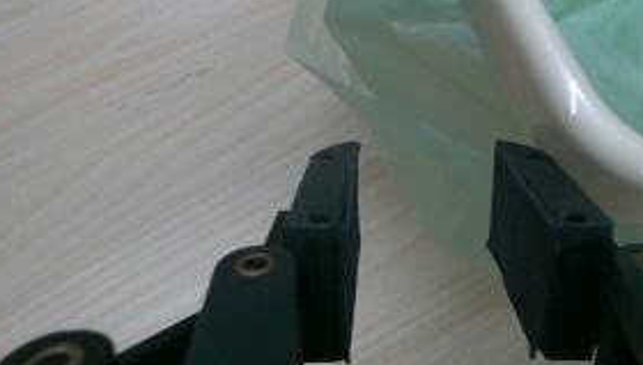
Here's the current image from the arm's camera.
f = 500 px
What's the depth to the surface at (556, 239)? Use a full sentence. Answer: The surface at (556, 239) lies at roughly 0.068 m from the camera.
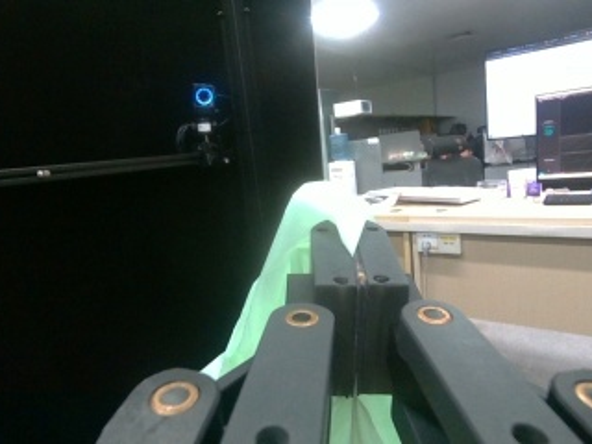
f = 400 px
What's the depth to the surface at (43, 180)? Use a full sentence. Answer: The surface at (43, 180) lies at roughly 1.028 m from the camera.
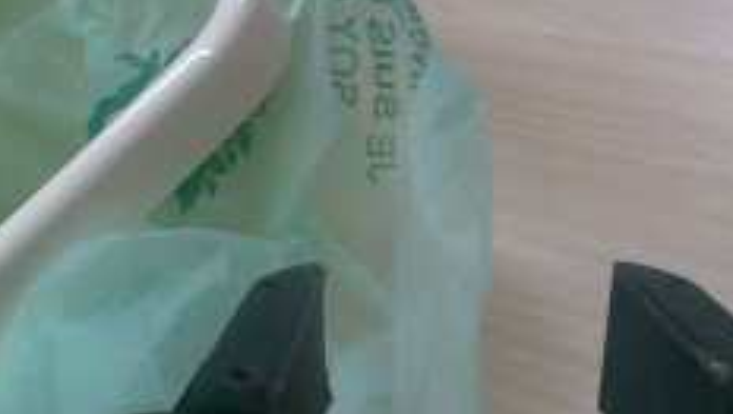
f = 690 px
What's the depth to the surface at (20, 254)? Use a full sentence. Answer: The surface at (20, 254) lies at roughly 0.138 m from the camera.
